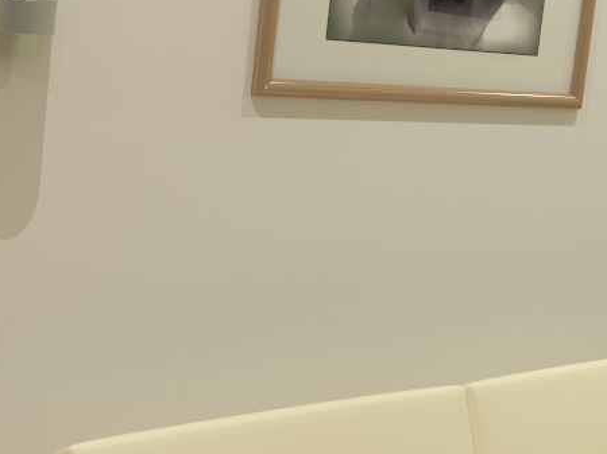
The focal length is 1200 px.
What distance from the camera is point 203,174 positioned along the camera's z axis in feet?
8.41

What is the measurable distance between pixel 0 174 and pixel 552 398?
1343 mm

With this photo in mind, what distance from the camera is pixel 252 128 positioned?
2.60 meters

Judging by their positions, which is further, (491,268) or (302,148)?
(491,268)

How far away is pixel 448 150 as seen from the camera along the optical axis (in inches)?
115

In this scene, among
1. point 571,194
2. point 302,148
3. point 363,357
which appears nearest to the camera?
point 302,148

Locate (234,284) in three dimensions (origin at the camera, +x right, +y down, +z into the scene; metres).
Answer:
(-0.15, 0.12, 2.67)

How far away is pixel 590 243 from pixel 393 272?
0.68 m

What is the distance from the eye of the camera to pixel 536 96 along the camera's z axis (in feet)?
9.83

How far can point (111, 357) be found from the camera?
8.38 feet

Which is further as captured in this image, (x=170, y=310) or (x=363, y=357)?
(x=363, y=357)

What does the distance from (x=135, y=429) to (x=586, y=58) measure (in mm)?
1453

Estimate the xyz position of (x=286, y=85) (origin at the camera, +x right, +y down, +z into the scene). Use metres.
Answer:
(-0.04, -0.31, 2.59)

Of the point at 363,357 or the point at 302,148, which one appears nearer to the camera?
the point at 302,148

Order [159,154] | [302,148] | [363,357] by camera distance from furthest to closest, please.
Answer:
[363,357] > [302,148] > [159,154]

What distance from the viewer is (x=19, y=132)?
2333 mm

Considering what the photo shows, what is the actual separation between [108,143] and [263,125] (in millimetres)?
353

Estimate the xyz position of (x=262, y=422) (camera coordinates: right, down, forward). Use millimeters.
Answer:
(-76, 379, 2401)

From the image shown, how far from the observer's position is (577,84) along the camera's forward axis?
307 cm

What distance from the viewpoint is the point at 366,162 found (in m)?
2.78

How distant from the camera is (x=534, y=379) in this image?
2.80 meters

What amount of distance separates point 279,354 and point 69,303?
0.53 meters

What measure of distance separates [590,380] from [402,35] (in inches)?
37.4
